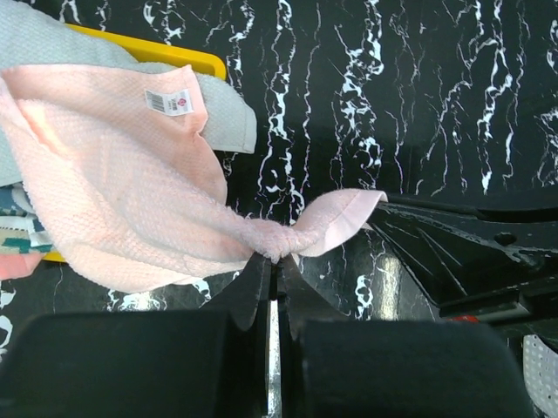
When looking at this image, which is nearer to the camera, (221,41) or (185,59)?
(185,59)

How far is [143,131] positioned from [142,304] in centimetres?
20.7

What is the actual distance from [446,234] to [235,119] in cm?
25.6

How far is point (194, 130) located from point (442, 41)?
0.397 m

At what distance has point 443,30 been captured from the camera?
0.502 m

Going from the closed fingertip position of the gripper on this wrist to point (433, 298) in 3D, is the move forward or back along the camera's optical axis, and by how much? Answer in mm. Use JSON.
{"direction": "forward", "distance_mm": 63}

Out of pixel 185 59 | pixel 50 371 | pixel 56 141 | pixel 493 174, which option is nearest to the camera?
pixel 50 371

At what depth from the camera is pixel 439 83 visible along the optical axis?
0.496m

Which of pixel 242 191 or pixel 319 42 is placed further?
pixel 319 42

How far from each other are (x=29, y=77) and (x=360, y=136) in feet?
1.225

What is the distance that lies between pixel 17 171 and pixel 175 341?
0.336 meters

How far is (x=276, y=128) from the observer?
0.449 metres

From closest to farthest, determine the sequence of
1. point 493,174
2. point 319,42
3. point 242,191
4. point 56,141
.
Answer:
1. point 56,141
2. point 242,191
3. point 319,42
4. point 493,174

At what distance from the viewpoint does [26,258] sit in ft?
1.056

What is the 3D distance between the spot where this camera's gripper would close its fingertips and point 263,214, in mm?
292

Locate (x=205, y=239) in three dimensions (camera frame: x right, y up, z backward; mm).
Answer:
(-37, -13, -170)

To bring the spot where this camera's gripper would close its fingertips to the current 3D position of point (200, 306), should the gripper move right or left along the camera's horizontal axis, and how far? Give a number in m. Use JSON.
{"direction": "left", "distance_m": 0.017}

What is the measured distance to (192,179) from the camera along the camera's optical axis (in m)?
0.359

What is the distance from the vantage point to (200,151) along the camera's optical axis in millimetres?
362

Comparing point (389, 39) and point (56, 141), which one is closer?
point (56, 141)

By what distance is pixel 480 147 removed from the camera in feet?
1.650

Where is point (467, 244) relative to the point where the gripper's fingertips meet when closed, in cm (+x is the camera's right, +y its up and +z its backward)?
(10.6, 0.1, -3.9)

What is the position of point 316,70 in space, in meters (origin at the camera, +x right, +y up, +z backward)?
(0.050, 0.194, -0.464)

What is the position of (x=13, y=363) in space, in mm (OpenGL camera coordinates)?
(-25, -14, -32)

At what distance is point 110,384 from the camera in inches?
1.20

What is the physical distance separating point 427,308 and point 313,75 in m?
0.361

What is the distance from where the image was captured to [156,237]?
0.593 ft
